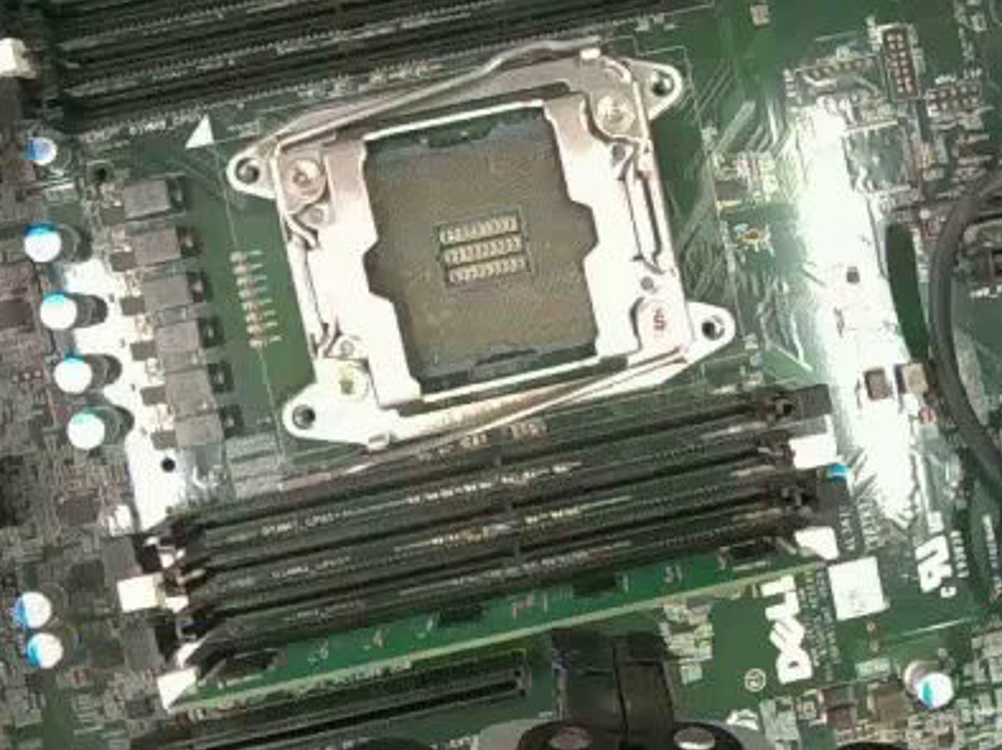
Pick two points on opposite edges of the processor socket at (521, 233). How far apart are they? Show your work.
Actual size: about 8.4 cm
Opposite edges: (297, 282), (662, 203)
Apparent size = sqrt((662 - 297)^2 + (282 - 203)^2) = 373 px
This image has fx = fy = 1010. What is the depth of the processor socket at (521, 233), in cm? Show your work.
Distance = focal length * actual size / apparent size = 1010 * 8.4 / 373 = 22.7 cm
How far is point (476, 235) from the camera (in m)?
0.223
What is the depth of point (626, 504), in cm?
22.9
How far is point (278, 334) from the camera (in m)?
0.224
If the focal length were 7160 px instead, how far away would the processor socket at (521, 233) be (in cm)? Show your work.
Distance = focal length * actual size / apparent size = 7160 * 8.4 / 373 = 161.2 cm
